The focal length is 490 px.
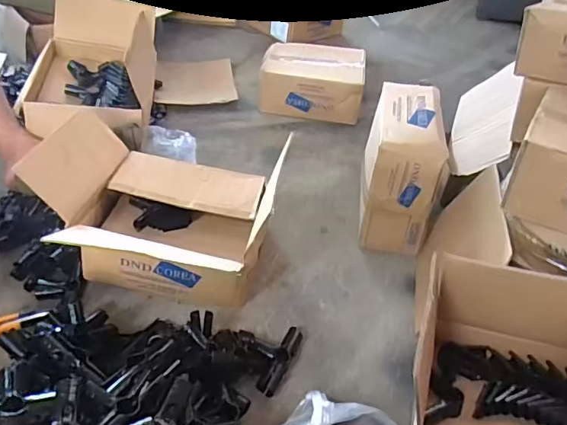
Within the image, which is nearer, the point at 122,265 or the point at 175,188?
the point at 122,265

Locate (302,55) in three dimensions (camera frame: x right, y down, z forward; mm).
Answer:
(68, -548, 1700)

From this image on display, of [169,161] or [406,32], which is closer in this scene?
[169,161]

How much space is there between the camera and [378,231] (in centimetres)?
110.9

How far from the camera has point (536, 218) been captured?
843 mm

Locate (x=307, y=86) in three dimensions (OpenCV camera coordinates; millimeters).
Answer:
(77, -405, 1569)

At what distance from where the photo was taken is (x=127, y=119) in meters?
1.214

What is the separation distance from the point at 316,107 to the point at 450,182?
1.690 feet

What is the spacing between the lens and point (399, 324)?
38.72 inches

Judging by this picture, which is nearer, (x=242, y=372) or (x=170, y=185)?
(x=242, y=372)

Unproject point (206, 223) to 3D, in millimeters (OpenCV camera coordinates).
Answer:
(-164, 24, 1047)

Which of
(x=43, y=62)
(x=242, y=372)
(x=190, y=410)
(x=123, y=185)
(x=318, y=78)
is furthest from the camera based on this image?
(x=318, y=78)

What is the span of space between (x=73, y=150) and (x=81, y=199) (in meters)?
0.102

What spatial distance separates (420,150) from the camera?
98.3 cm

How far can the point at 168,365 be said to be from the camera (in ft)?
2.504

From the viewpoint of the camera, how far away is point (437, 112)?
110.2cm

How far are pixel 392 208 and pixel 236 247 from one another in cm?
35.2

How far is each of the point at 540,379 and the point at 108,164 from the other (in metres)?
0.900

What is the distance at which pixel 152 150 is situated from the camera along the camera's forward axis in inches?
49.22

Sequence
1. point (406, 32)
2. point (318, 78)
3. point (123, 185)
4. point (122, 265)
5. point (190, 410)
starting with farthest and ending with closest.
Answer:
point (406, 32), point (318, 78), point (123, 185), point (122, 265), point (190, 410)

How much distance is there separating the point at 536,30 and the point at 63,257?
106.1 cm

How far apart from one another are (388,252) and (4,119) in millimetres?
984

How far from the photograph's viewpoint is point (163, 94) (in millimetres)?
1631
